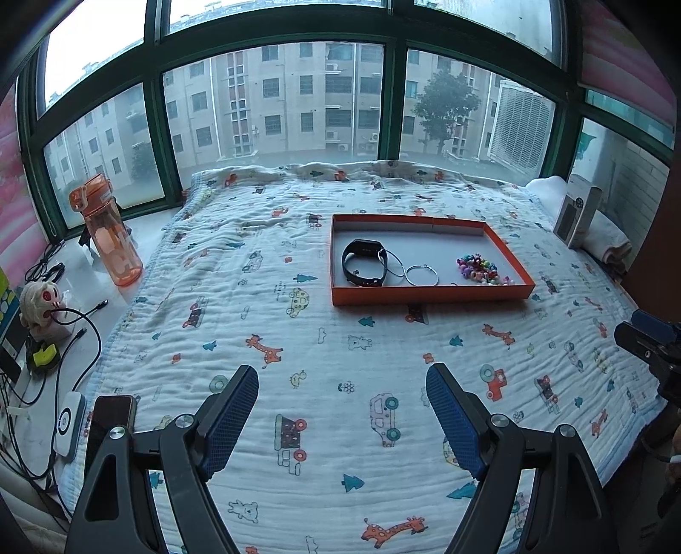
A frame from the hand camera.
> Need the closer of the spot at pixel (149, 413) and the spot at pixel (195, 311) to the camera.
the spot at pixel (149, 413)
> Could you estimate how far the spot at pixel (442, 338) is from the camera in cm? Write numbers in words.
twenty-nine centimetres
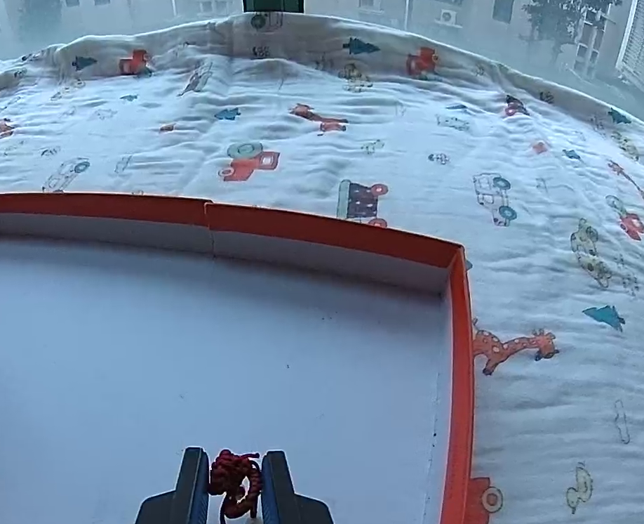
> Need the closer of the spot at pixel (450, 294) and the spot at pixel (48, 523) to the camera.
the spot at pixel (48, 523)
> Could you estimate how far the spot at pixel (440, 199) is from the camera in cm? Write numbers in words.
twenty-five centimetres
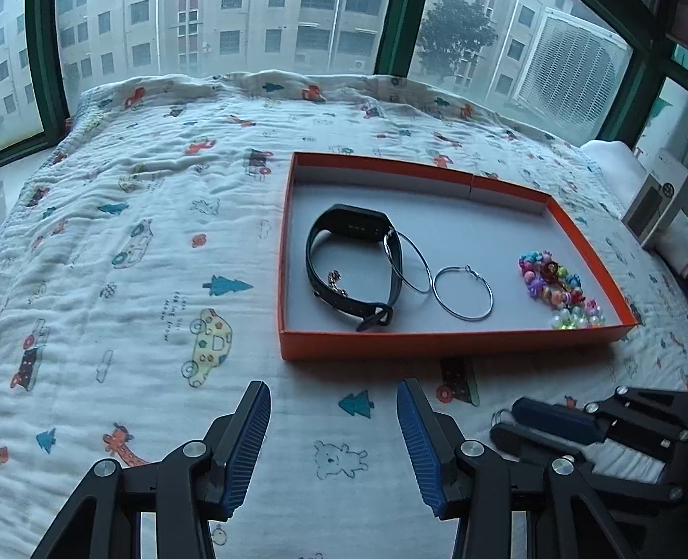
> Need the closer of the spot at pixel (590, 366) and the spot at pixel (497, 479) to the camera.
the spot at pixel (497, 479)
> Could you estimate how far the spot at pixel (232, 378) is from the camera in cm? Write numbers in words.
sixteen centimetres
